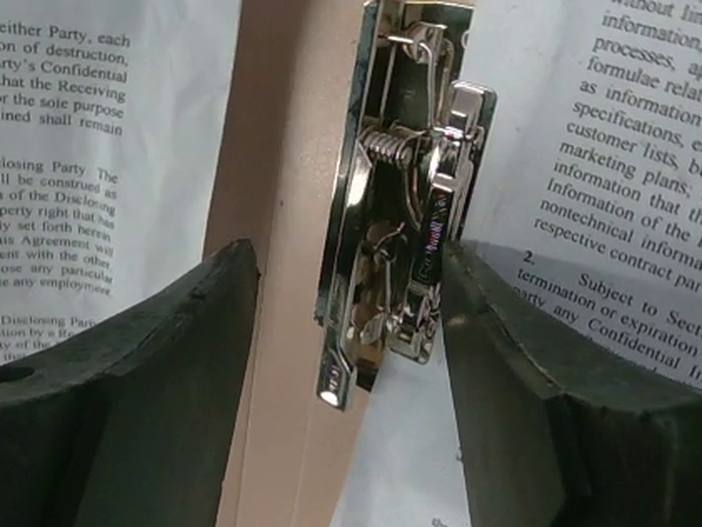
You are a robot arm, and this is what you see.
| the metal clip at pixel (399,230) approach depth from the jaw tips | 0.7 cm |
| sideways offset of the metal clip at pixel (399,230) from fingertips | Right by 1.2 cm |
